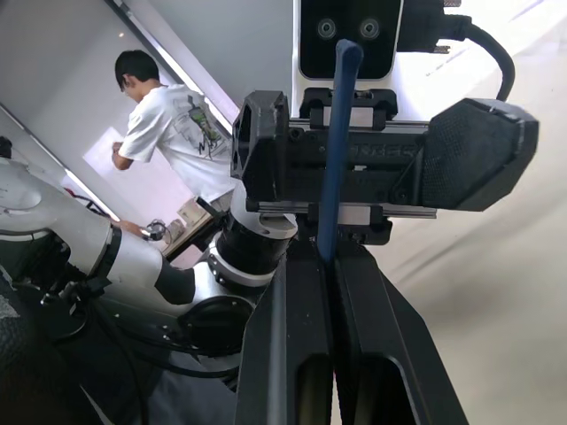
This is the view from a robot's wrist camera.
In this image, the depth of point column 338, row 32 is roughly 0.15 meters.
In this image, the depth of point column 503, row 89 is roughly 0.18 meters.
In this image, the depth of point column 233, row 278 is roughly 0.31 meters.
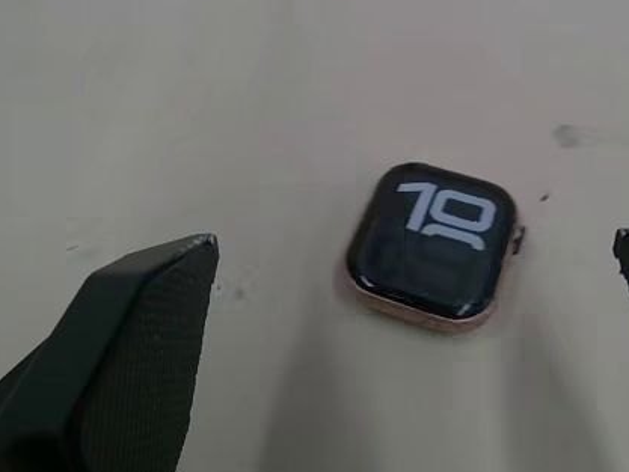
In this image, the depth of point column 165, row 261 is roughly 0.08 meters.
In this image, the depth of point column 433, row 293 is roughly 0.13 meters.
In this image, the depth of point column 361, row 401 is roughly 0.12 meters.
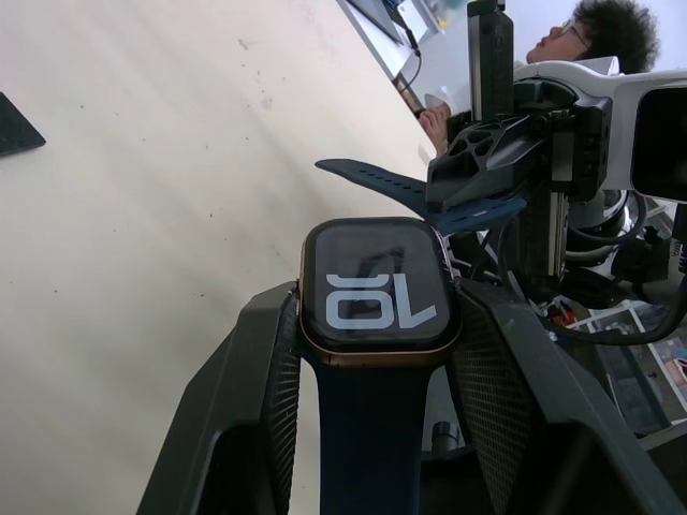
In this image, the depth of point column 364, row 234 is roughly 0.11 meters.
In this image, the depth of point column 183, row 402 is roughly 0.06 meters.
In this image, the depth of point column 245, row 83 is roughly 0.28 meters.
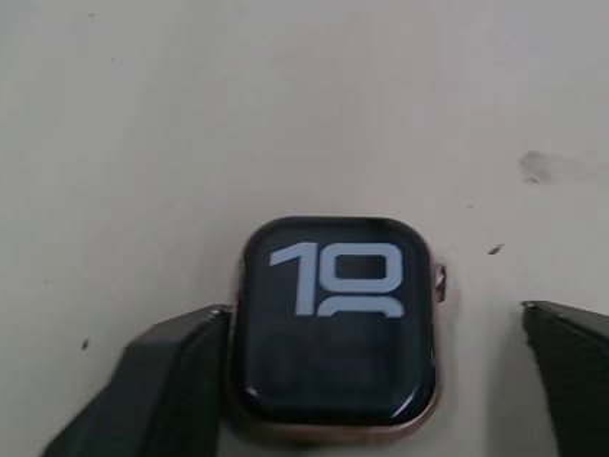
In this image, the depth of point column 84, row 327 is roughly 0.11 meters.
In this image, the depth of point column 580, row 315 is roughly 0.09 meters.
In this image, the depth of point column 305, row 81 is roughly 0.14 meters.
